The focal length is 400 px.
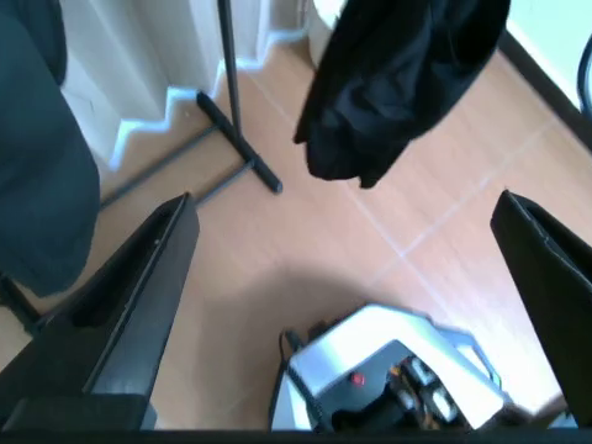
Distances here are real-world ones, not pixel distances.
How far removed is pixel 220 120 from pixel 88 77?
0.396m

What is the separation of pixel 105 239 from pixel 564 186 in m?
1.525

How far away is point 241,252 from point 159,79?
54.8 centimetres

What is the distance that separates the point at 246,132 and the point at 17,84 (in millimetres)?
927

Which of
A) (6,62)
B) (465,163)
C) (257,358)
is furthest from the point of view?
(465,163)

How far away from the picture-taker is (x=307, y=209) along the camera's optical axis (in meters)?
1.276

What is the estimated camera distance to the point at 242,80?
1355 mm

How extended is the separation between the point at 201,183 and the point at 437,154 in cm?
78.7

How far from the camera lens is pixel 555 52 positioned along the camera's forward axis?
131.3 cm

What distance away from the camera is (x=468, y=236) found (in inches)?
51.35

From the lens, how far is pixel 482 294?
1265mm

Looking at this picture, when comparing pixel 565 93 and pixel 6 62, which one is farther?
pixel 565 93

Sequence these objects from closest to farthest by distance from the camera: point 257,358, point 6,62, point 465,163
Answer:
point 6,62, point 257,358, point 465,163

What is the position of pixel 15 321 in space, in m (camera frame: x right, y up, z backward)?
(-0.759, -0.270, -1.131)

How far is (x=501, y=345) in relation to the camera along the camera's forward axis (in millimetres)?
1230

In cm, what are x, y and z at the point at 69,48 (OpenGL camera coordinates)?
(-48.3, 37.2, -88.6)

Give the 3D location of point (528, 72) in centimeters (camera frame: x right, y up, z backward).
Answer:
(85.8, 55.4, -143.4)

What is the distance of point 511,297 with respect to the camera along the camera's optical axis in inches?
49.95

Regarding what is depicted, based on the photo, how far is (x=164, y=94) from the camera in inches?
48.14

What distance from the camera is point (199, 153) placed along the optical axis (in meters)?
1.279

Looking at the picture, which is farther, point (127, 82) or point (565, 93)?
point (565, 93)

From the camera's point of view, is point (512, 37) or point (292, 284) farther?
point (512, 37)

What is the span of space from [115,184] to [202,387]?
25.50 inches
